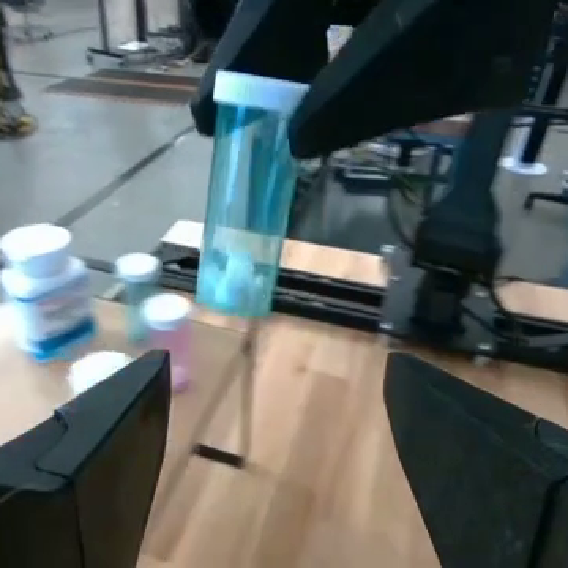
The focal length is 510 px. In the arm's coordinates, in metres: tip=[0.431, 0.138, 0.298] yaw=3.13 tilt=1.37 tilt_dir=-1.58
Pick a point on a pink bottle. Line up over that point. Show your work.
Pink bottle: at (166, 308)
Where the gripper would land: below the picture
Offset right in the picture ~ -0.055 m
Offset up in the picture ~ 0.168 m
Picture right, in the arm's axes = (cos(yaw), sin(yaw)) = (cos(3.13), sin(3.13)) = (-1.000, 0.012)
Picture up, in the arm's axes = (-sin(yaw), cos(yaw)) = (-0.012, -1.000)
Move = offset right * picture right + offset up * picture up = -0.055 * (-1.000, 0.012) + 0.168 * (-0.012, -1.000) = (0.053, -0.169) m
Target = tip + move = (0.431, 0.138) + (0.053, -0.169) = (0.484, -0.031) m
Distance to move = sqrt(0.053**2 + (-0.169)**2) = 0.177 m
Lined up before the move (within 0.02 m)? 0.177 >= 0.02, so no
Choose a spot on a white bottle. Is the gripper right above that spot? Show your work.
White bottle: at (43, 275)
Where the gripper would land: below the picture
Offset right in the picture ~ -0.137 m
Offset up in the picture ~ 0.197 m
Picture right, in the arm's axes = (cos(yaw), sin(yaw)) = (cos(3.13), sin(3.13)) = (-1.000, 0.012)
Picture up, in the arm's axes = (-sin(yaw), cos(yaw)) = (-0.012, -1.000)
Move = offset right * picture right + offset up * picture up = -0.137 * (-1.000, 0.012) + 0.197 * (-0.012, -1.000) = (0.135, -0.199) m
Target = tip + move = (0.431, 0.138) + (0.135, -0.199) = (0.566, -0.061) m
Distance to move = sqrt(0.135**2 + (-0.199)**2) = 0.240 m
Lined up (within 0.02 m)? 0.240 >= 0.02, so no
